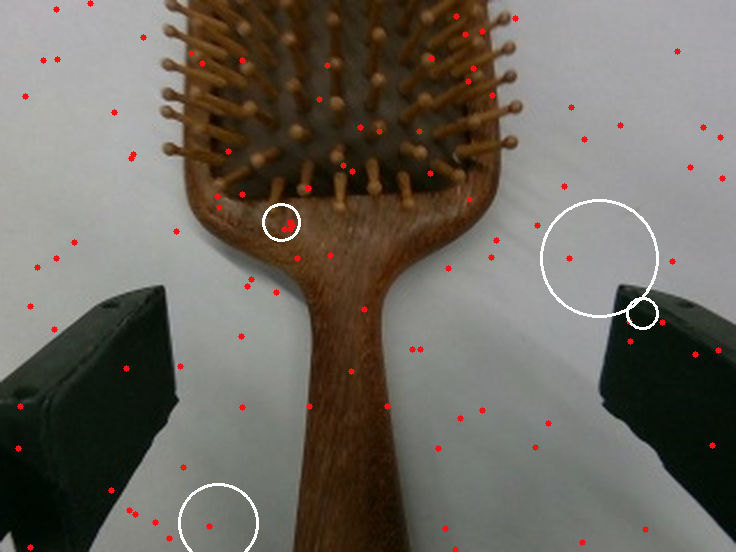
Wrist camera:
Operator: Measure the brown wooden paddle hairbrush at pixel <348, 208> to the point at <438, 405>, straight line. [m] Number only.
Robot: 0.057
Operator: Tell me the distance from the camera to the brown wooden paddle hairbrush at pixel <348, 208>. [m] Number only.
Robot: 0.124
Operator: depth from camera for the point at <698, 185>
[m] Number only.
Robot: 0.146
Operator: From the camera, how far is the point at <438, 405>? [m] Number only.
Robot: 0.134
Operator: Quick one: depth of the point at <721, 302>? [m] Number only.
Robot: 0.141
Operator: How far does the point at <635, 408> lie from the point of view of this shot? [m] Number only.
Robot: 0.088
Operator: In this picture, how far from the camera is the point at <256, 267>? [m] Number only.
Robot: 0.139
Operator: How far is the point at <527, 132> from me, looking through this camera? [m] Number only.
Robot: 0.148
